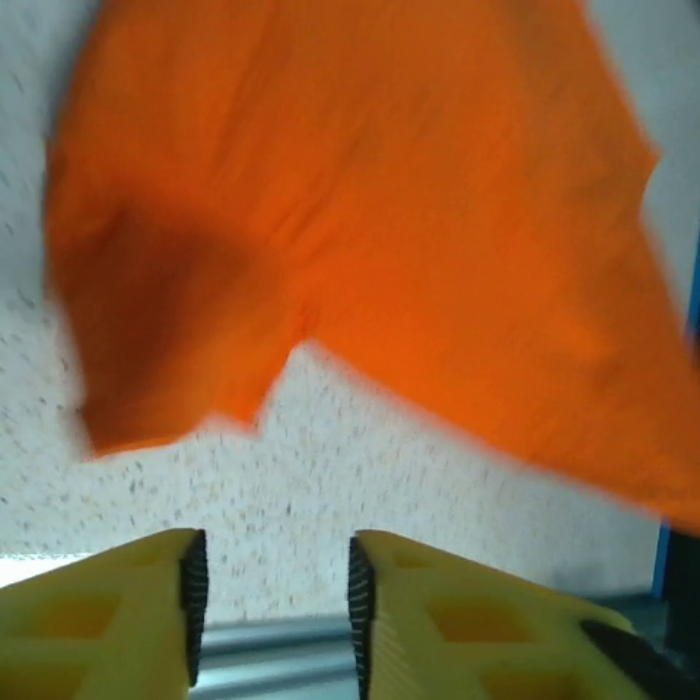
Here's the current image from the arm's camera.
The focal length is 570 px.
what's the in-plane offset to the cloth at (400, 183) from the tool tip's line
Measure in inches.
right by 2.8 in; up by 0.3 in
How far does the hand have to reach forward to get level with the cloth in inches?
10.8 in
